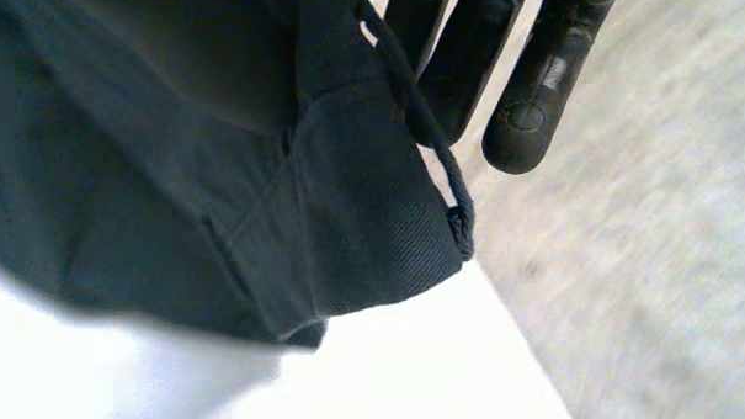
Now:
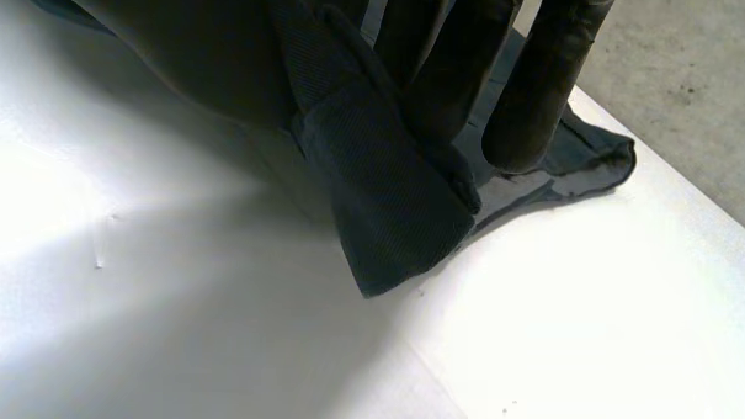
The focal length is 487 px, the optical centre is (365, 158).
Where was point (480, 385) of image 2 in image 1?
out of view
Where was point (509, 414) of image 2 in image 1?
out of view
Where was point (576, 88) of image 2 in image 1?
hidden
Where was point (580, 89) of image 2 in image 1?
hidden
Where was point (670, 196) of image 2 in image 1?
[479, 360]
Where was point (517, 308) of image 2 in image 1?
out of view
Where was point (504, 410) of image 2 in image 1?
out of view
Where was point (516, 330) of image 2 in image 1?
out of view
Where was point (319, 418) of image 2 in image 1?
out of view
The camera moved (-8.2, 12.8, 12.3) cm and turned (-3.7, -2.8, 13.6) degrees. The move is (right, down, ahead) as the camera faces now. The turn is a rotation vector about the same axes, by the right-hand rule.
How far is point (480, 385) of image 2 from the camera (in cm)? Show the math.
In image 1: out of view, so can't triangulate
Estimated depth ≈ 17.5 cm
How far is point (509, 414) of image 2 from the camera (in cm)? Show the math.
In image 1: out of view, so can't triangulate
Estimated depth ≈ 17.1 cm
